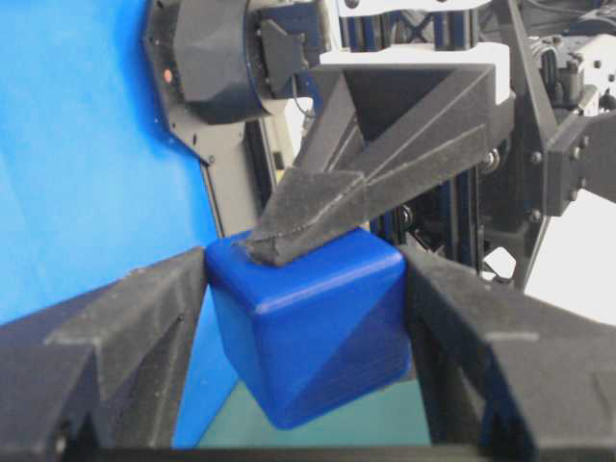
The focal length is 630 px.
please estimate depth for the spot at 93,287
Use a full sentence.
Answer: The estimated depth of the spot at 93,287 from the camera is 50.2 centimeters.
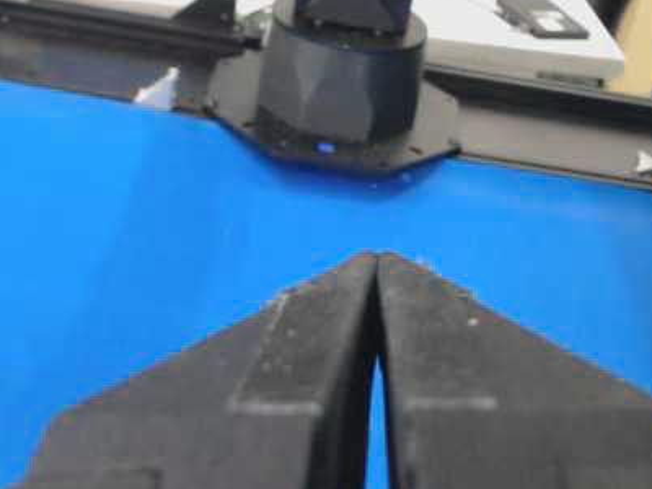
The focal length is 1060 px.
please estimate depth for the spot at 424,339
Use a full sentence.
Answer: The estimated depth of the spot at 424,339 from the camera is 11.0 centimeters.
